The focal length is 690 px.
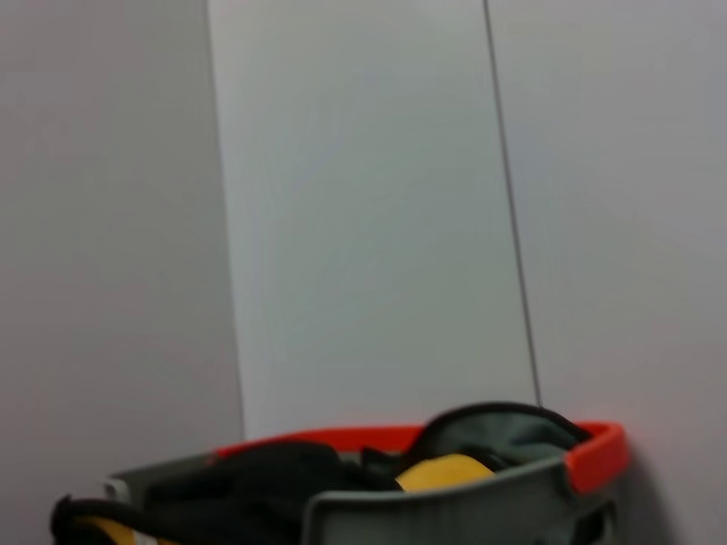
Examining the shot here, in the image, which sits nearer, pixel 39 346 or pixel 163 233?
pixel 39 346

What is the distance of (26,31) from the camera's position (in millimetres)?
725

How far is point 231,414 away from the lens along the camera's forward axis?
0.830 m

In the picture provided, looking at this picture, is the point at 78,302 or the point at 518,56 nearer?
the point at 518,56

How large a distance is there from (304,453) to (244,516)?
0.336 feet

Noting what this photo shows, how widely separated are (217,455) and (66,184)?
12.99 inches

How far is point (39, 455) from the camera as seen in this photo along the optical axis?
2.265ft

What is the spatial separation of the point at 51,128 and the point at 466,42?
1.441 ft

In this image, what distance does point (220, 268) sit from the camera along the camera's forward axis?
0.846 m

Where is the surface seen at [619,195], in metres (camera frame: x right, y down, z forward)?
(0.190, -0.061, 0.528)

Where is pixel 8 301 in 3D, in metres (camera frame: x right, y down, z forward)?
(-0.358, 0.026, 0.687)

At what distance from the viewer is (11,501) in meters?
0.671

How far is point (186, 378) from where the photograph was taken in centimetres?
80.0

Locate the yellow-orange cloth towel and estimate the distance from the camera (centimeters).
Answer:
[443, 471], 54.3 centimeters

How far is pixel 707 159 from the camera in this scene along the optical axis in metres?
0.485

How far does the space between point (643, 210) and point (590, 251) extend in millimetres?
51

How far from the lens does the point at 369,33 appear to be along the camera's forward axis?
70.0 centimetres

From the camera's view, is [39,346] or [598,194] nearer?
[598,194]
